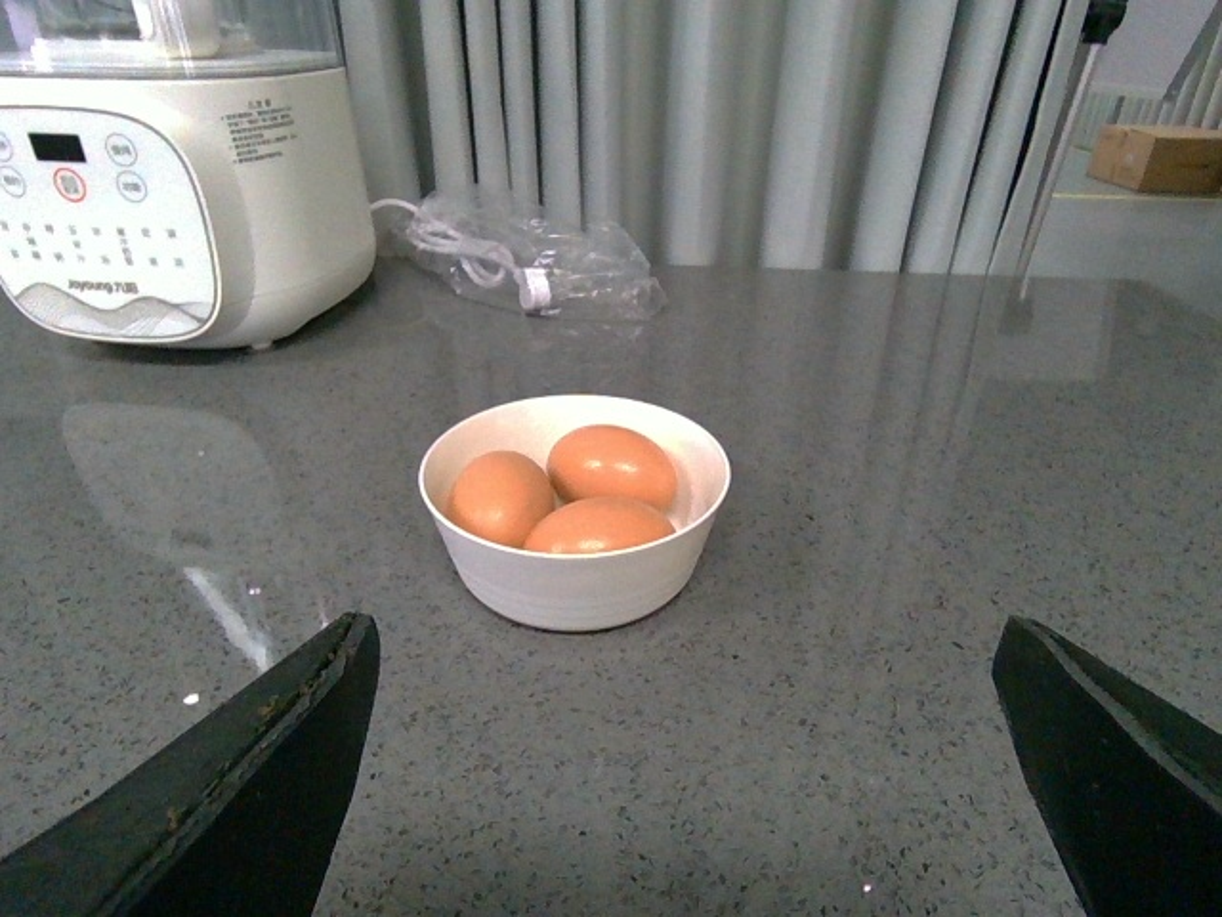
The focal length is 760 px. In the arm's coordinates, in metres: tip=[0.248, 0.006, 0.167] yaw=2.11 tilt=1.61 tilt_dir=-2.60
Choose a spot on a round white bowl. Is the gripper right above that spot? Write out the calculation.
Round white bowl: pixel (575, 583)
Spot straight below the gripper: below the picture
Offset right in the picture ≈ -0.022 m
Offset up in the picture ≈ 0.130 m
Picture right, in the arm's axes = (cos(yaw), sin(yaw)) = (cos(2.11), sin(2.11)) = (-0.513, 0.858)
Picture up, in the arm's axes = (-sin(yaw), cos(yaw)) = (-0.858, -0.513)
Move = offset right × picture right + offset up × picture up = -0.022 × (-0.513, 0.858) + 0.130 × (-0.858, -0.513) = (-0.100, -0.086) m
New position = tip + move = (0.248, 0.006) + (-0.100, -0.086) = (0.148, -0.080) m
Distance to move = √((-0.100)² + (-0.086)²) = 0.132 m
Lined up (within 0.02 m)? 0.132 ≥ 0.02, so no
